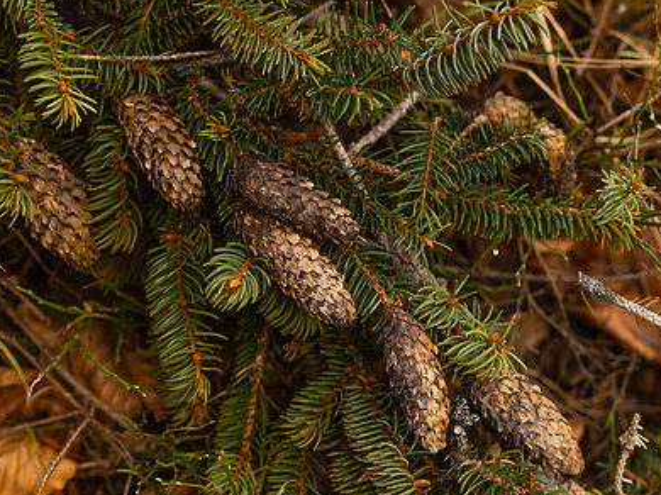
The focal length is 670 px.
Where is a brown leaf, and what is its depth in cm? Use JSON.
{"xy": [5, 477], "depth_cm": 46.9}
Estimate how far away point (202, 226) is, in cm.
41.5
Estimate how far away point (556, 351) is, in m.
0.574
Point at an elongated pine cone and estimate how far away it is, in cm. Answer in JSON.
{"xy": [416, 375], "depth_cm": 37.2}
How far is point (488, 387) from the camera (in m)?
0.389
